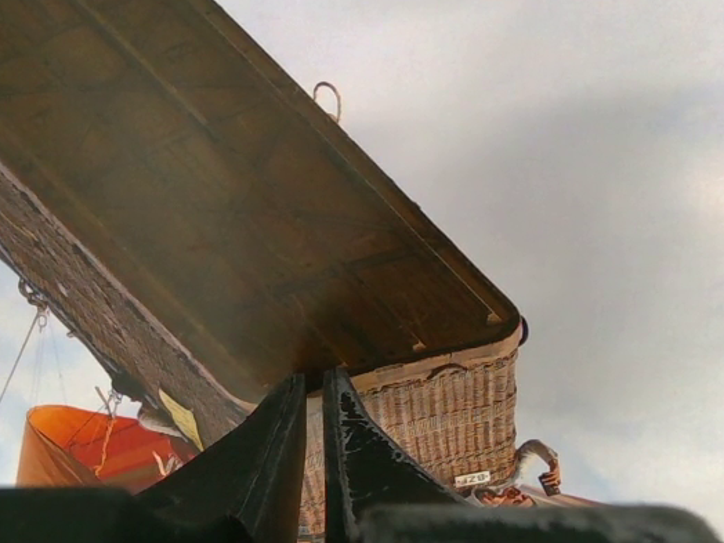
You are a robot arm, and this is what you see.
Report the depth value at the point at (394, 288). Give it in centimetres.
Its depth is about 13.1cm.
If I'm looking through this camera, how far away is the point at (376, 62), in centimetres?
The point at (376, 62) sits about 12.9cm away.
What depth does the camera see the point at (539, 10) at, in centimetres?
It's about 12.4cm away.
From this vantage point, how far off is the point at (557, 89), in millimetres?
Depth: 128mm.
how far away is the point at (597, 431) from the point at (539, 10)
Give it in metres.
Approximately 0.103m.
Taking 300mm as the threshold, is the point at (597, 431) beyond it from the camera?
No
